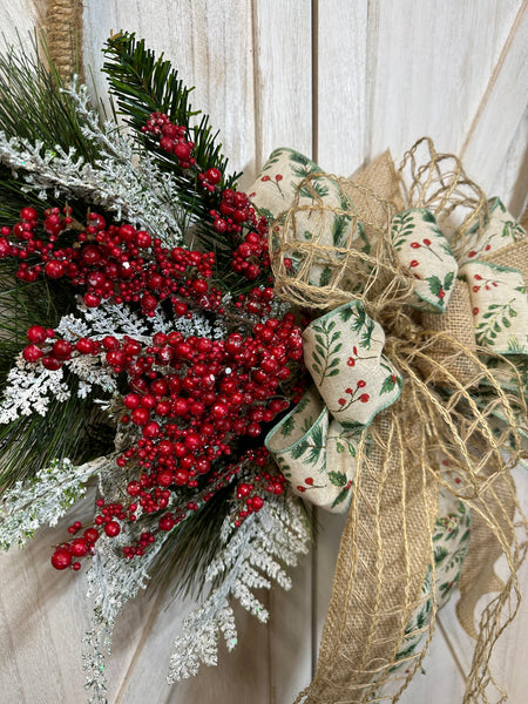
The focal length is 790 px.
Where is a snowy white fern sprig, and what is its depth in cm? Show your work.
Position in the image: (242, 579)
Edge pixels: (171, 682), (296, 499)
Apparent size = sqrt((296 - 171)^2 + (682 - 499)^2) = 222 px
Actual size: about 18.2 cm
Distance = focal length * actual size / apparent size = 790 * 18.2 / 222 = 64.8 cm
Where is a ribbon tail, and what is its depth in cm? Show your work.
Position in the image: (381, 568)
Edge pixels: (356, 702), (407, 392)
Apparent size = sqrt((407 - 356)^2 + (702 - 392)^2) = 314 px
Actual size: about 26.4 cm
Distance = focal length * actual size / apparent size = 790 * 26.4 / 314 = 66.4 cm
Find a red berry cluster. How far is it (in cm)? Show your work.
Position in the image: (187, 412)
Edge pixels: (53, 560), (299, 330)
Apparent size = sqrt((299 - 53)^2 + (560 - 330)^2) = 337 px
Actual size: about 24.6 cm
Distance = focal length * actual size / apparent size = 790 * 24.6 / 337 = 57.7 cm
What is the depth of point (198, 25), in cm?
66.7
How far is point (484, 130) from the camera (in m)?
0.804
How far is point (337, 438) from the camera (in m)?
0.639
